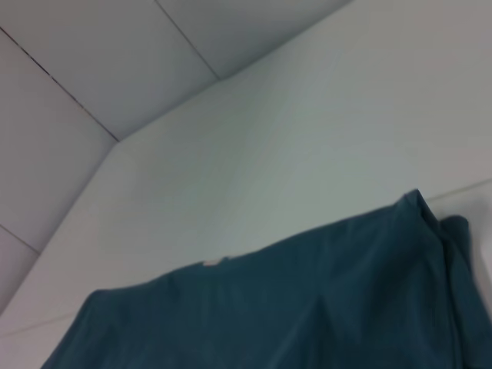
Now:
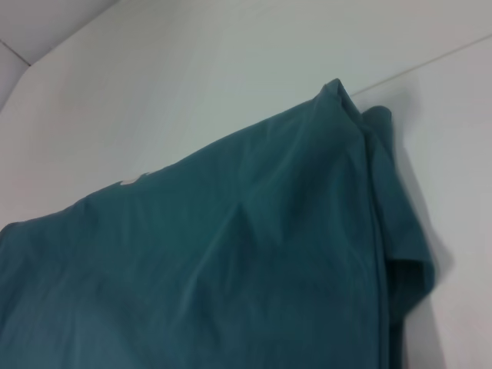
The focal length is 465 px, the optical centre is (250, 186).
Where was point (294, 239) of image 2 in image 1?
[373, 339]
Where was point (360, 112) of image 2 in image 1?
[438, 220]
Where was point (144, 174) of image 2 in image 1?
[225, 258]
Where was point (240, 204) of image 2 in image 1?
[318, 296]
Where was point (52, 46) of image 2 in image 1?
[140, 126]
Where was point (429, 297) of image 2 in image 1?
out of view
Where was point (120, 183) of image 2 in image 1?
[202, 263]
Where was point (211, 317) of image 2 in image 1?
out of view
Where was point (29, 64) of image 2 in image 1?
[118, 140]
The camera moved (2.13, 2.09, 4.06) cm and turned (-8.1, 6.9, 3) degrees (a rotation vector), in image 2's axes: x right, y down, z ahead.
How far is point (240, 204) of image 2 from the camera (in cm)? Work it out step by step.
Same point in image 1: (318, 296)
Lens distortion: small
Without the rotation = (318, 296) rotated by (8.1, -6.9, -3) degrees = (264, 225)
Disparity in x = 264 − 240 = 24 px
Pixels from centre = 264 − 250 = 14 px
Depth = (focal length × move right − pixels from centre × move ahead) / disparity = (465 × 2.13 − 14 × 4.06) / 24 = (990.45 − 56.84) / 24 = 933.61 / 24 = 38.9 cm
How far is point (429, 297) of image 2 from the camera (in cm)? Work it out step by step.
Same point in image 1: out of view, so can't triangulate
Depth by eye ≈ 25.3 cm
